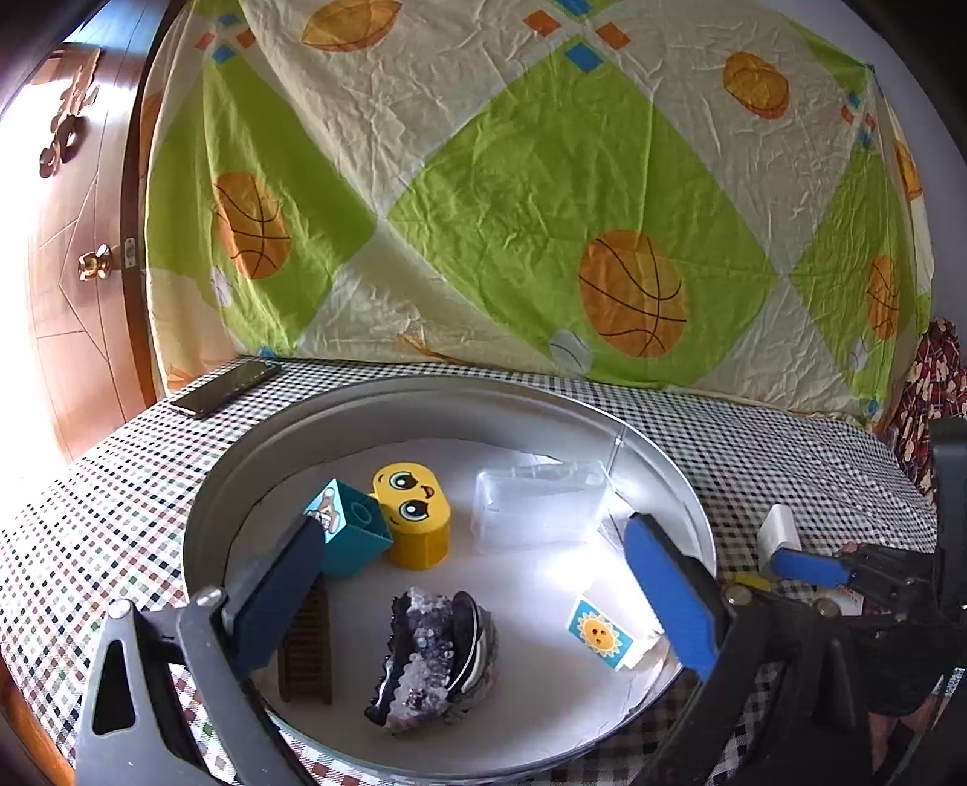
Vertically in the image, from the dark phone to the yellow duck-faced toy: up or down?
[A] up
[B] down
B

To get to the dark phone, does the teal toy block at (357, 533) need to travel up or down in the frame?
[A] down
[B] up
B

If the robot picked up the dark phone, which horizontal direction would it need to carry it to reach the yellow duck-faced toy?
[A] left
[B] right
B

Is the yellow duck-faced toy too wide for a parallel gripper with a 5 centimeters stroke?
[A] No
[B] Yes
A

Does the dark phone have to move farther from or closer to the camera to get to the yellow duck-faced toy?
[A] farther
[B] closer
B

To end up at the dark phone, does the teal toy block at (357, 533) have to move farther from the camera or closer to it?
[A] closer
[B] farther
B

